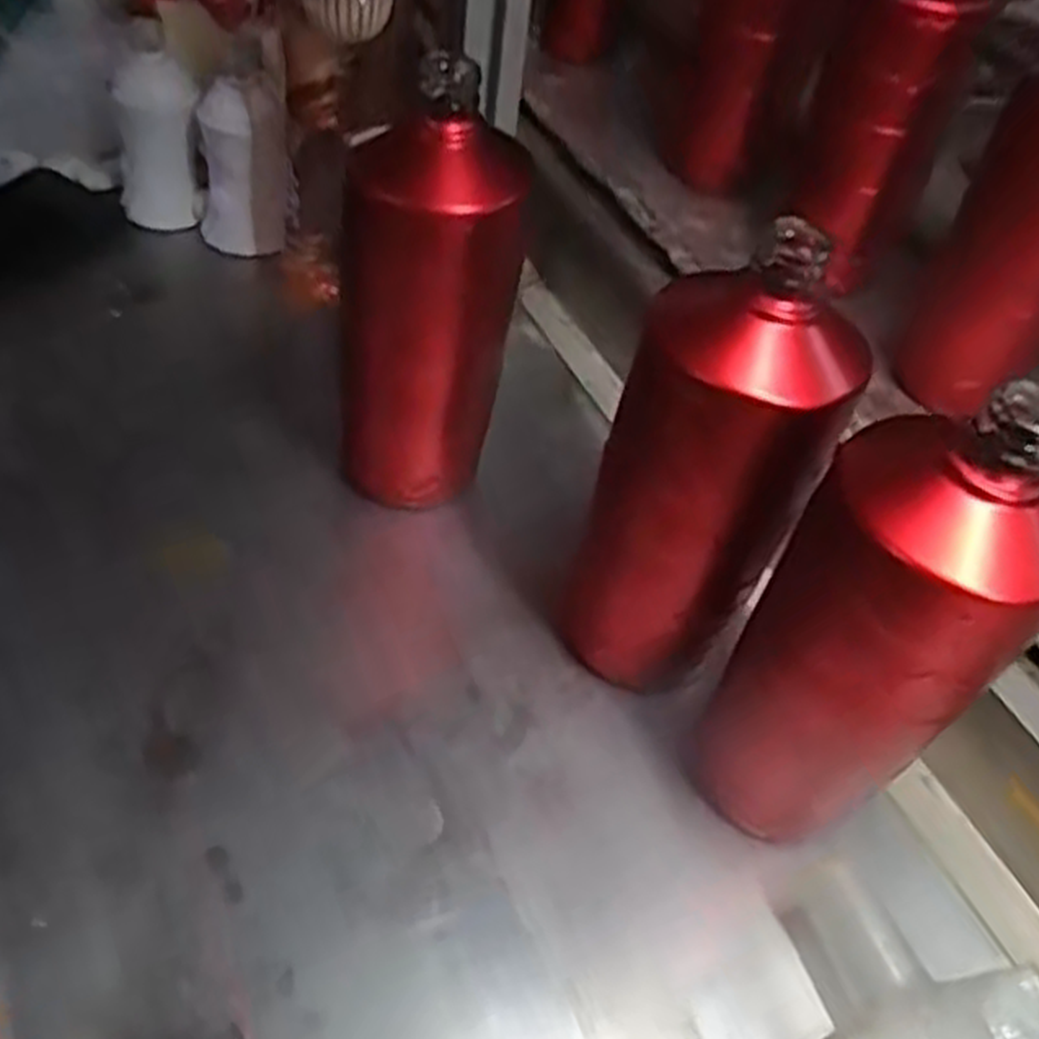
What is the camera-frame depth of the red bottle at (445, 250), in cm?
47.2
